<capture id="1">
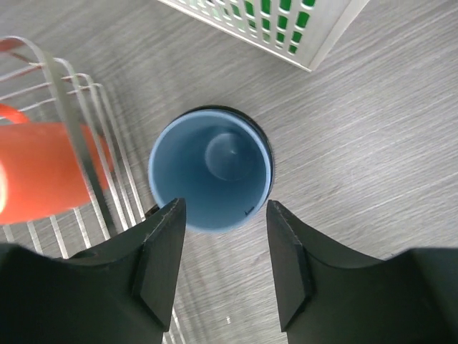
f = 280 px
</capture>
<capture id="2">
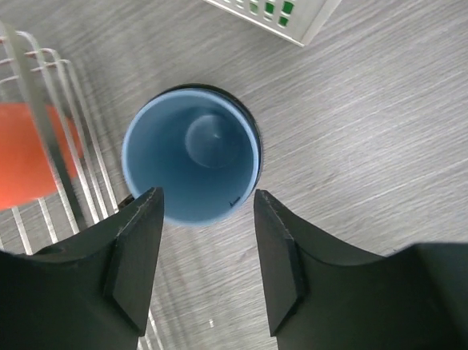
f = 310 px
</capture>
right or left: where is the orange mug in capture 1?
left
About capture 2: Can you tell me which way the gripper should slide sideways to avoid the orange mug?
right
